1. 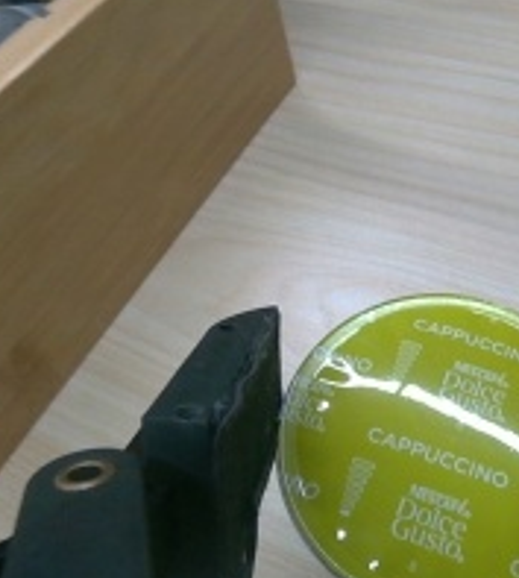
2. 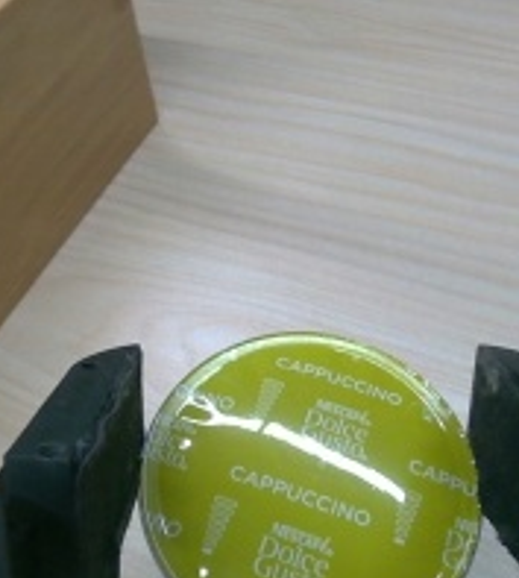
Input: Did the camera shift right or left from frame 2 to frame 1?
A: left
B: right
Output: A: left
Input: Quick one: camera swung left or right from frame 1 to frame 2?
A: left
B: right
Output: B: right
